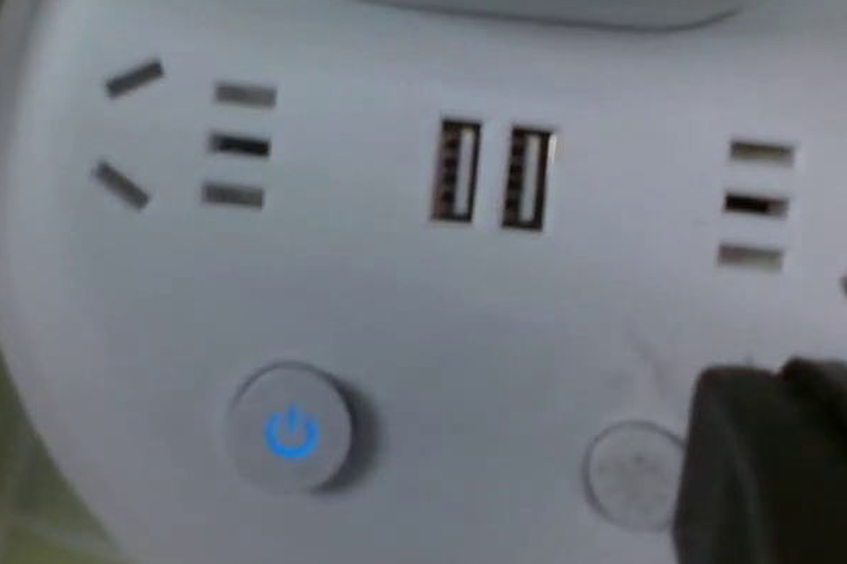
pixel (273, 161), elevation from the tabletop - 3.1 cm
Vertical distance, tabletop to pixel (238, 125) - 3.1 cm
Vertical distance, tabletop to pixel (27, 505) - 0.0 cm
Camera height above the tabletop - 18.9 cm
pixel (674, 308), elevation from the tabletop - 3.1 cm
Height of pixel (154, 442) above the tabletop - 3.1 cm
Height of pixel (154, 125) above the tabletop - 3.1 cm
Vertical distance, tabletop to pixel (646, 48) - 3.1 cm
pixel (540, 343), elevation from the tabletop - 3.2 cm
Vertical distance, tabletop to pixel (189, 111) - 3.1 cm
